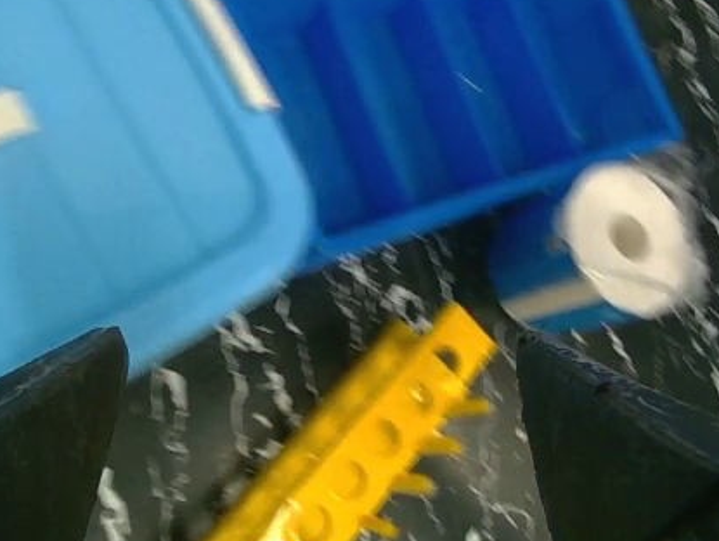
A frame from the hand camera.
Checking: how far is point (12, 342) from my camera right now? 0.251 m.
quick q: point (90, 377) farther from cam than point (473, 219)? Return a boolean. False
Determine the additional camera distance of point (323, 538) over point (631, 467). 0.282 m.
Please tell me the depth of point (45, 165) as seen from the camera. 0.272 m.
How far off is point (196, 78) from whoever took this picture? 0.306 m.
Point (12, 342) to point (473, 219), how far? 0.400 m.
